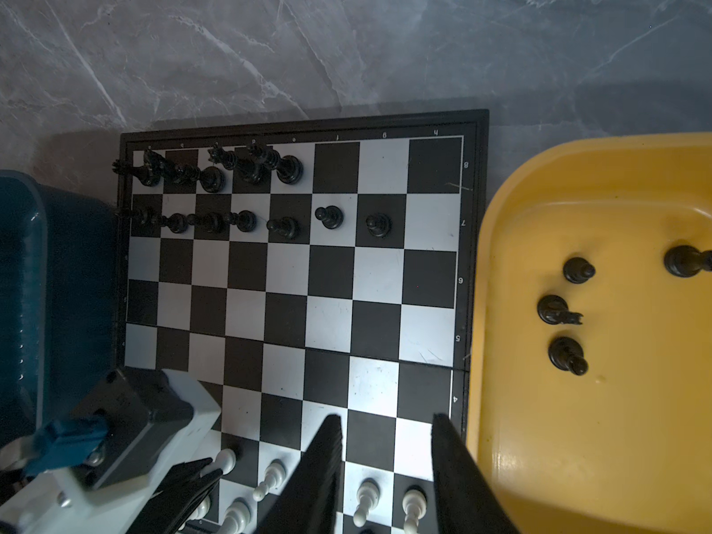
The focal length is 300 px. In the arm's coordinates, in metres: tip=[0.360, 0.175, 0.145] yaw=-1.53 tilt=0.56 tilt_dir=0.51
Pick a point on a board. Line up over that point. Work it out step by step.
Board: pixel (322, 323)
Spot straight below the gripper: (427, 343)
Offset right in the image ≈ -0.077 m
Offset up in the image ≈ 0.009 m
Image right, in the arm's axes = (cos(yaw), sin(yaw)) = (cos(-1.53), sin(-1.53)) = (0.041, -0.999)
Image up, in the arm's axes = (-sin(yaw), cos(yaw)) = (0.999, 0.041)
Move = offset right * image right + offset up * image up = -0.077 * (0.041, -0.999) + 0.009 * (0.999, 0.041) = (0.006, 0.077) m
Target = tip + move = (0.360, 0.175) + (0.006, 0.077) = (0.366, 0.252) m
Distance to move = sqrt(0.006^2 + 0.077^2) = 0.077 m
Lined up before the move (within 0.02 m)? 0.077 >= 0.02, so no
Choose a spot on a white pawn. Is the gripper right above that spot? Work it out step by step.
White pawn: pixel (275, 473)
Spot straight below the gripper: (427, 343)
Offset right in the image ≈ -0.113 m
Offset up in the image ≈ -0.094 m
Image right, in the arm's axes = (cos(yaw), sin(yaw)) = (cos(-1.53), sin(-1.53)) = (0.041, -0.999)
Image up, in the arm's axes = (-sin(yaw), cos(yaw)) = (0.999, 0.041)
Move = offset right * image right + offset up * image up = -0.113 * (0.041, -0.999) + (-0.094) * (0.999, 0.041) = (-0.099, 0.109) m
Target = tip + move = (0.360, 0.175) + (-0.099, 0.109) = (0.261, 0.284) m
Distance to move = sqrt((-0.099)^2 + 0.109^2) = 0.147 m
Lined up (within 0.02 m)? 0.147 >= 0.02, so no
